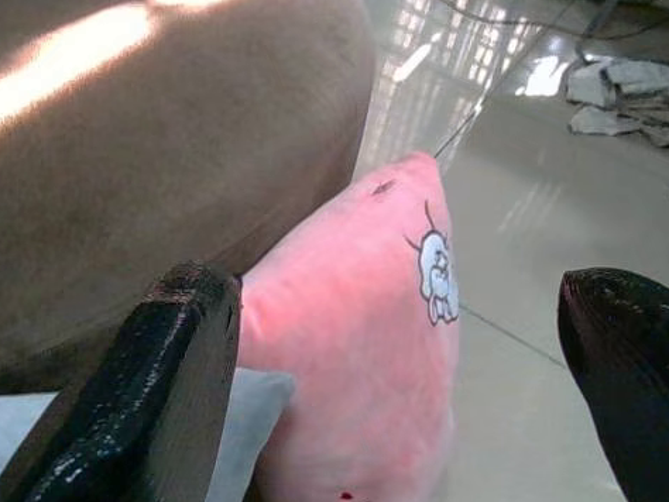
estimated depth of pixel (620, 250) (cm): 98.1
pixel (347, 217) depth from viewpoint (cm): 43.7
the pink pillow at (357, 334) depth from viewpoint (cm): 40.0
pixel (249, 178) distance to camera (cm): 41.0
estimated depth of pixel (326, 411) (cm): 41.1
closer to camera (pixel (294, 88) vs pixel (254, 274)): pixel (254, 274)
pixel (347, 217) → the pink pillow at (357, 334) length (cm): 9.1
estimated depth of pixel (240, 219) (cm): 40.5
